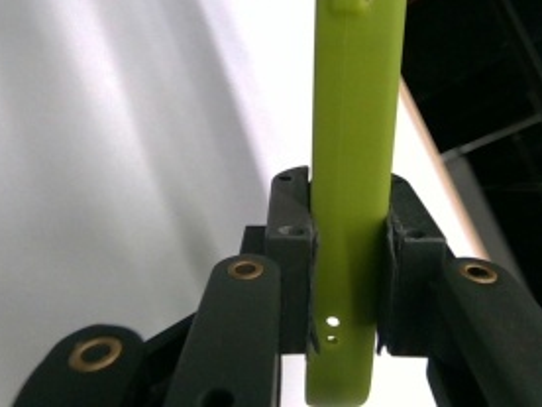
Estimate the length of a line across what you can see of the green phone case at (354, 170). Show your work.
Actual size ≈ 1.4 cm
Edge pixels: (313, 169), (389, 171)
Apparent size = √((389 − 313)² + (171 − 169)²) = 76 px
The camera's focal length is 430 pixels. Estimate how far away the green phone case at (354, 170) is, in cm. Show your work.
Depth = focal length × actual size ÷ apparent size = 430 × 1.4 ÷ 76 = 7.9 cm
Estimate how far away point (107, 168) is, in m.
0.149
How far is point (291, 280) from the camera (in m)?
0.076
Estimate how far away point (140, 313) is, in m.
0.139
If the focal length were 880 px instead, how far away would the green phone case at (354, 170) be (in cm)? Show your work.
Depth = focal length × actual size ÷ apparent size = 880 × 1.4 ÷ 76 = 16.2 cm
